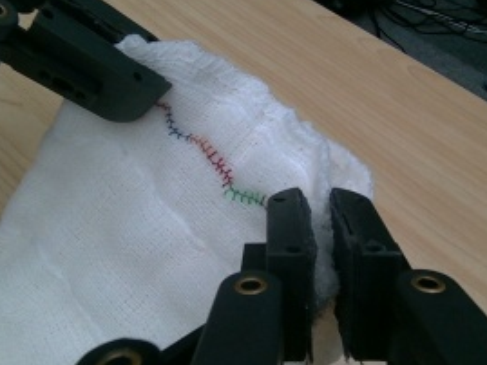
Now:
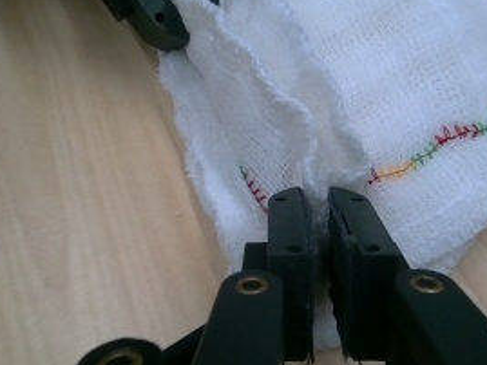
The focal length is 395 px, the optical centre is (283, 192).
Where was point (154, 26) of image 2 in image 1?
moved
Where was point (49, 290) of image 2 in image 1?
out of view
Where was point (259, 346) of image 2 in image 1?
on the gripper
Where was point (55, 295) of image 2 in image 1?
out of view
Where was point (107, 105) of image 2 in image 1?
out of view
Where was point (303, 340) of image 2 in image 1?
on the gripper
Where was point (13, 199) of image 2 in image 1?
out of view
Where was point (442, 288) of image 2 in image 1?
on the gripper
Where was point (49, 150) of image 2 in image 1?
out of view
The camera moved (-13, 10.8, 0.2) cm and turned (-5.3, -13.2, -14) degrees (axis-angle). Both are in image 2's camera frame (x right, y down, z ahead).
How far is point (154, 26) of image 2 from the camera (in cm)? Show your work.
Match in image 1: it moved, so can't triangulate
Estimated depth ≈ 12.5 cm
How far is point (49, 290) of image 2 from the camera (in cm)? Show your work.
Match in image 1: out of view, so can't triangulate
Estimated depth ≈ 11.0 cm
